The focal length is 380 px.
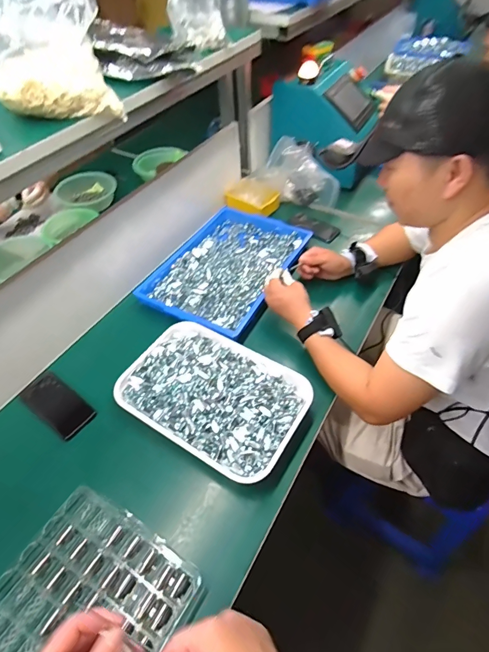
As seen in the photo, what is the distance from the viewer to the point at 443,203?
1.968 ft

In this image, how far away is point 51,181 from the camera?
117.8 cm

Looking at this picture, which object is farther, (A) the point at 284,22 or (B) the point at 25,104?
(A) the point at 284,22

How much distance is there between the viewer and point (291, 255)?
994 millimetres

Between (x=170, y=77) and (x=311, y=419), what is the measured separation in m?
0.666

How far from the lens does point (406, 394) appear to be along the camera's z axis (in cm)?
65.7

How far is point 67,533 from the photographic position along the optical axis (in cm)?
59.7

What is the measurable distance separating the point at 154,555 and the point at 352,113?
3.852 ft

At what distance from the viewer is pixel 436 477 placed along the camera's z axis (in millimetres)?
760

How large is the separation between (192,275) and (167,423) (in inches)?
15.88

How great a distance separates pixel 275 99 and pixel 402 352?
2.893 feet

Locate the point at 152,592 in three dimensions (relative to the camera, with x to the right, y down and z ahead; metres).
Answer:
(-0.132, 0.382, 0.545)

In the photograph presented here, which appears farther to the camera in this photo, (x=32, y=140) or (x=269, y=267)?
(x=269, y=267)

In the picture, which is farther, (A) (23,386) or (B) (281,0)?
(B) (281,0)

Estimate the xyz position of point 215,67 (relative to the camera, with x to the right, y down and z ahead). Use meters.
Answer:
(-0.058, -0.521, 0.768)

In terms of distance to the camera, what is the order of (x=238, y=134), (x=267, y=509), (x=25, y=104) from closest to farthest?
(x=25, y=104) → (x=267, y=509) → (x=238, y=134)

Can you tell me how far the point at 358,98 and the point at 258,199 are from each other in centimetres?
40.8

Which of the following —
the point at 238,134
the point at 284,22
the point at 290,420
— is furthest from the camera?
the point at 238,134

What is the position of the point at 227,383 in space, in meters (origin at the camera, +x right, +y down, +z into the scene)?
(-0.033, 0.111, 0.731)

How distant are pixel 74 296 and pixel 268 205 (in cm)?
59.4

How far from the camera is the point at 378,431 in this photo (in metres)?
0.809

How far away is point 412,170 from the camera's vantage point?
601 mm

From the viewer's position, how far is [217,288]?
923mm
